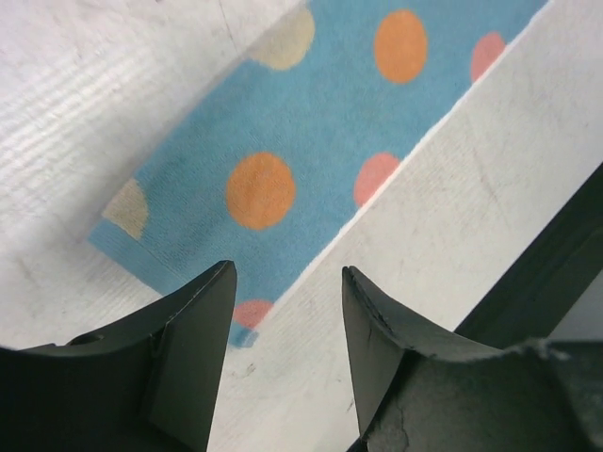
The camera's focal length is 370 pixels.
Seen from the camera, of pixel 434,186 and pixel 262,231 the further one is pixel 434,186.
Looking through the camera, pixel 597,301 is about 0.472 meters away.
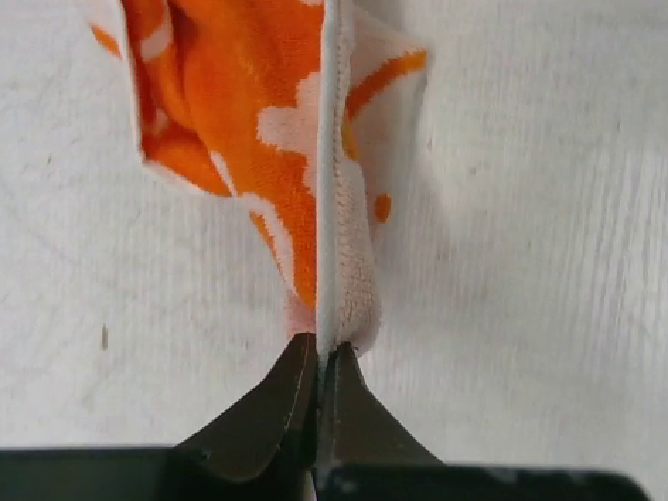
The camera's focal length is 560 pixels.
Seen from the camera, of pixel 98,191 and pixel 446,255 the further one is pixel 98,191.
Looking through the camera, pixel 235,221 is about 0.251 meters away.
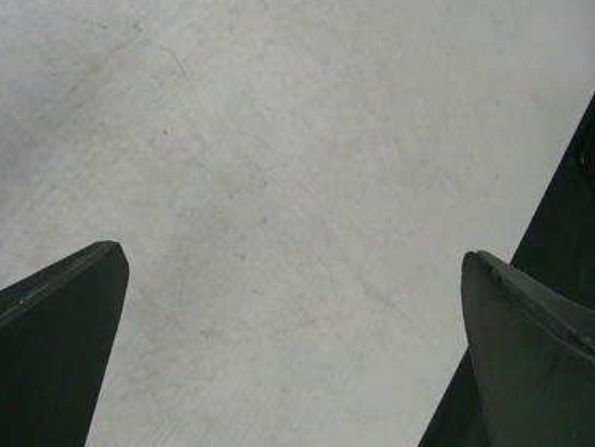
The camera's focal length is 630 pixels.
Seen from the camera, of pixel 522,159 and pixel 174,175 the further one is pixel 522,159.
Looking through the camera, pixel 7,250 is about 0.274 meters away.
